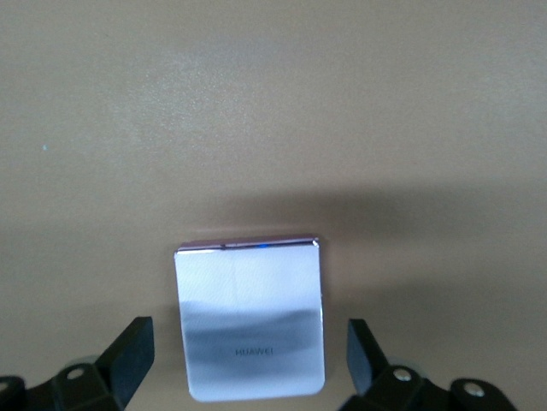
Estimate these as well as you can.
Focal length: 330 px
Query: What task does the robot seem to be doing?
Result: Reaching to pick up the Huawei device
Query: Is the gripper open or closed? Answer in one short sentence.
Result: The gripper is open.
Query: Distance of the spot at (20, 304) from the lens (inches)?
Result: 7.6 in.
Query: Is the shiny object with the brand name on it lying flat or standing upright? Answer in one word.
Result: Flat
